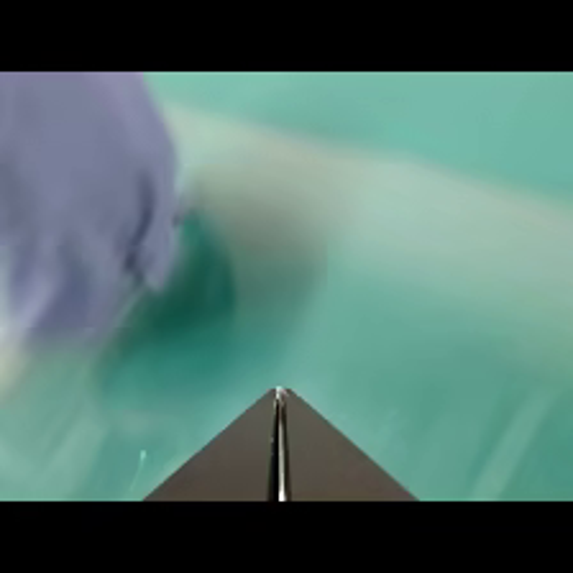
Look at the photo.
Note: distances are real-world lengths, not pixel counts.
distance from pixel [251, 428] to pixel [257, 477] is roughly 24 mm
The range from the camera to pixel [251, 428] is 136 mm.
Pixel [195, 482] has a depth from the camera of 109 mm.
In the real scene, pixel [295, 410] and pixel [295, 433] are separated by 14 mm, point to point.
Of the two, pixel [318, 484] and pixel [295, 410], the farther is pixel [295, 410].
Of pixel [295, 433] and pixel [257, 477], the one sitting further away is pixel [295, 433].
